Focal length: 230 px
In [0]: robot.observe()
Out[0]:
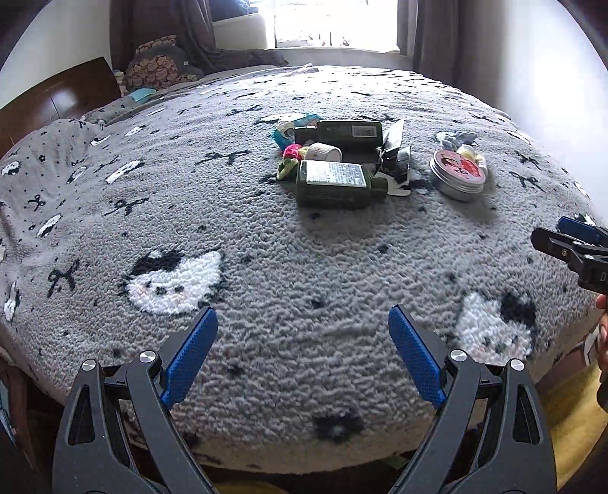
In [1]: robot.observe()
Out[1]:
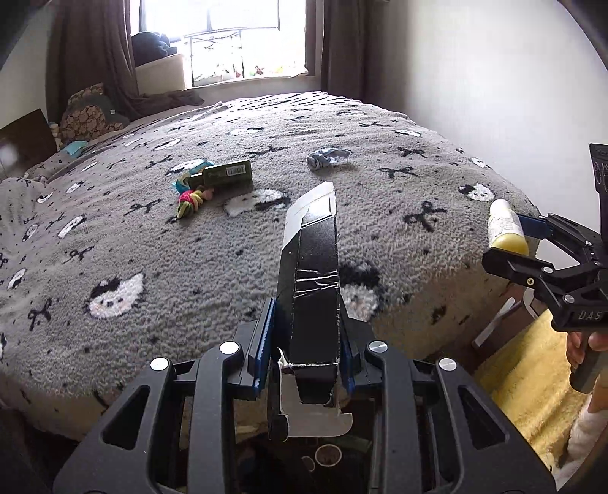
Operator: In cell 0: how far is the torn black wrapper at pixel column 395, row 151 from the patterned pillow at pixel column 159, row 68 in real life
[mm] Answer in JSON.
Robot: {"value_mm": 1643}
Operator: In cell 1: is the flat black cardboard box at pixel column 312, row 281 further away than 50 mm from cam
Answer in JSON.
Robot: {"value": true}
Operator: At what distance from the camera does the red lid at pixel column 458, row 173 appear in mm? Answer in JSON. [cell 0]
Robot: {"value_mm": 201}
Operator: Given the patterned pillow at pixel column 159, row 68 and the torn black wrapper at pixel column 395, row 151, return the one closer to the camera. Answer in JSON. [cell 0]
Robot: {"value": "torn black wrapper"}
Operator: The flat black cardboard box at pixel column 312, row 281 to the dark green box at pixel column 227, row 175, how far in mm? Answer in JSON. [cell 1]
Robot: {"value_mm": 295}
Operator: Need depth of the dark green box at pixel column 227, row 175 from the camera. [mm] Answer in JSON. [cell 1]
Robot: {"value_mm": 336}
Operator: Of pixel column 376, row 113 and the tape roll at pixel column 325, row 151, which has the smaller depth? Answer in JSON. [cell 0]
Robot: {"value": "tape roll at pixel column 325, row 151"}
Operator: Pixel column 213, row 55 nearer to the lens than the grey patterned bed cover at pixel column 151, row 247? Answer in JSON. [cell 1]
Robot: {"value": false}
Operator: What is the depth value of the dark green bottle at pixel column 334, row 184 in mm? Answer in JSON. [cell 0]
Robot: {"value_mm": 186}
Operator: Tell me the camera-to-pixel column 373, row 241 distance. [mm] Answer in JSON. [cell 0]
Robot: {"value_mm": 176}
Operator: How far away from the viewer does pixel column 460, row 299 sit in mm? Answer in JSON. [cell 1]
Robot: {"value_mm": 244}
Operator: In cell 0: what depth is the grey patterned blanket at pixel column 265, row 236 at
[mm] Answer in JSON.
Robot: {"value_mm": 185}
